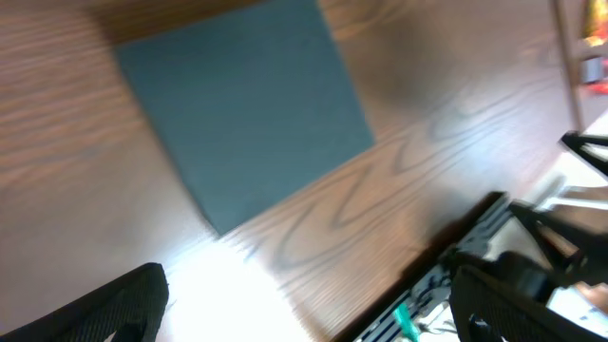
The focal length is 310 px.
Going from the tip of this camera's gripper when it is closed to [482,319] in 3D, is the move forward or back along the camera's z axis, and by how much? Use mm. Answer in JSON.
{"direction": "back", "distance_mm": 18}

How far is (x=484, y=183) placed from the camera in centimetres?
60.7

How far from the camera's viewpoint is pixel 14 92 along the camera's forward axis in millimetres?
275

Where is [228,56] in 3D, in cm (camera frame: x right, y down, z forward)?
(-7.1, -10.4, 27.8)

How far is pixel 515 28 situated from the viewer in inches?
24.61

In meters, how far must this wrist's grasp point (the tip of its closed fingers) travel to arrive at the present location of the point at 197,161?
0.204

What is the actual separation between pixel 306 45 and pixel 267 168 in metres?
0.132

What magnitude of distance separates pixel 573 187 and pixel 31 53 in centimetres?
107.1

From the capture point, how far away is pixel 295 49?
30.8cm

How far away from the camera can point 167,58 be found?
25.6 cm

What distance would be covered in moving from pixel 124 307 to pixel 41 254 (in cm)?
30.0

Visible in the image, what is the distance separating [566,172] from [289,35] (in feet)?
2.679

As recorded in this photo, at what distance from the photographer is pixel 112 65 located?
30.8 centimetres

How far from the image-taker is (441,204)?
1.804 ft

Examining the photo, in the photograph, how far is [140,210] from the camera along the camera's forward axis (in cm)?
32.7

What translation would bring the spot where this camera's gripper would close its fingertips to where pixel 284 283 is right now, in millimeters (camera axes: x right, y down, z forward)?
(-29, 116, 317)

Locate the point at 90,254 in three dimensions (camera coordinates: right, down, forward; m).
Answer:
(-0.218, 0.083, 0.309)

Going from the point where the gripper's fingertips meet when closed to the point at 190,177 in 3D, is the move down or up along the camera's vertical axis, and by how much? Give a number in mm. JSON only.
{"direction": "up", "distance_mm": 29}

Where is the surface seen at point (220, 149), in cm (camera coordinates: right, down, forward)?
(-7.8, -2.0, 27.9)

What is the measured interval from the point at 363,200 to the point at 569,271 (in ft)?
0.823

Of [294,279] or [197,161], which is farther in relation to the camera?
[294,279]

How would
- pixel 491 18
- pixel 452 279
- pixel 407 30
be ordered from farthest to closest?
pixel 491 18 > pixel 452 279 > pixel 407 30

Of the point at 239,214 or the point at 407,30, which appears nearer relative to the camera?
the point at 239,214

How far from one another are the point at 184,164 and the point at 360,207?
27.9 cm

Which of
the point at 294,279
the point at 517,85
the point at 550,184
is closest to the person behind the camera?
the point at 294,279

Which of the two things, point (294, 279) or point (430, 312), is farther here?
point (430, 312)

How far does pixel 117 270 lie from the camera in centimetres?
32.1
